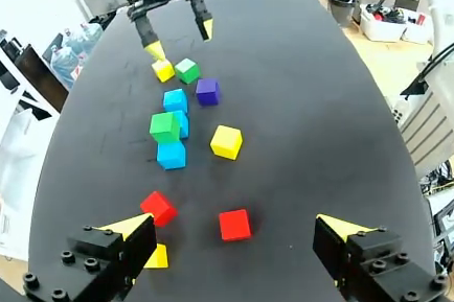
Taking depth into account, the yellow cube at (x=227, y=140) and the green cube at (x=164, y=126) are 8.1 cm apart.
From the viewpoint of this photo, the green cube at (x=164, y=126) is 26.6 cm away.
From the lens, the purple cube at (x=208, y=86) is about 33.1 cm away.
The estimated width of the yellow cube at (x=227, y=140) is 3.6 cm.
